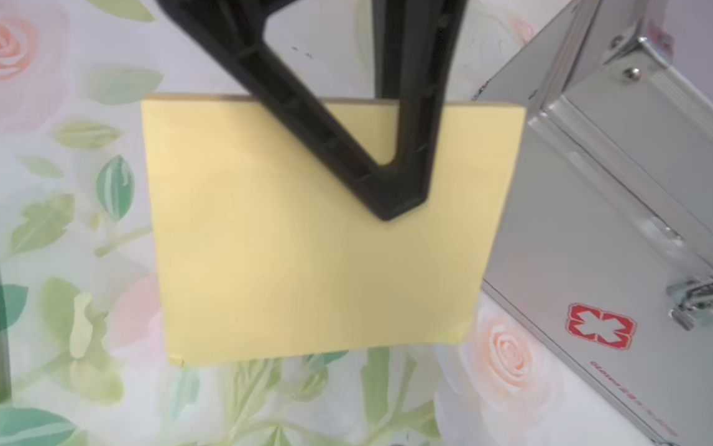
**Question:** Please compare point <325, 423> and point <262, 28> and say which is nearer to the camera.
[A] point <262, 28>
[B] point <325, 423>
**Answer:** A

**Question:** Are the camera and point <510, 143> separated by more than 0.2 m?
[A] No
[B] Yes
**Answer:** A

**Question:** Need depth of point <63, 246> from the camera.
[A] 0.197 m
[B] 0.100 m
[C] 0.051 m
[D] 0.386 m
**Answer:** A

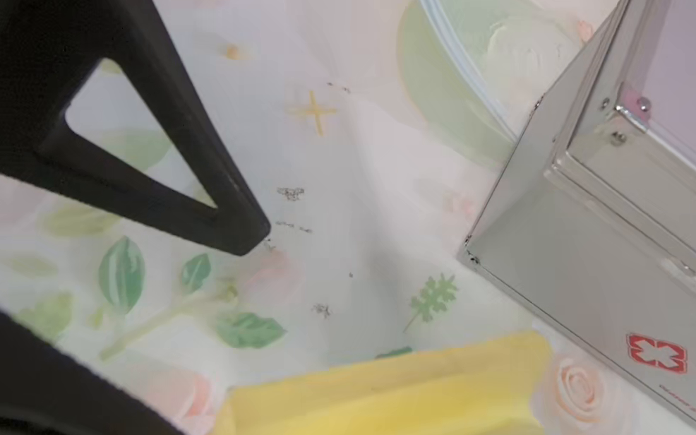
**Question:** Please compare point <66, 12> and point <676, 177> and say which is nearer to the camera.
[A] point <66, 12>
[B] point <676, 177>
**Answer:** A

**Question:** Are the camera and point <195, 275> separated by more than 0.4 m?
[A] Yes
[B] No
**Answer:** B

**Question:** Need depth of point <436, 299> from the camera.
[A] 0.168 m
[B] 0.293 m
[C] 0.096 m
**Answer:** B

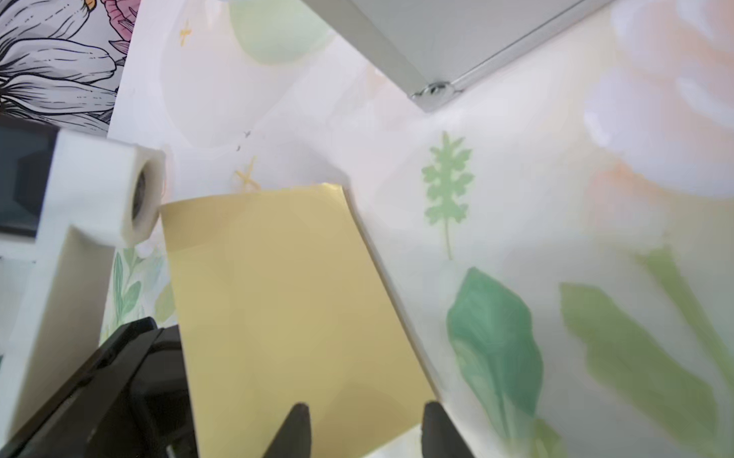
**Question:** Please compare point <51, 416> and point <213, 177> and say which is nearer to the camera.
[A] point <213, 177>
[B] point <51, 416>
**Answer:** B

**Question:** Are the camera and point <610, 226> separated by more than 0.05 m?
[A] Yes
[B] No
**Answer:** A

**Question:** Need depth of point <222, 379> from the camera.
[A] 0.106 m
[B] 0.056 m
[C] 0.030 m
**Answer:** A

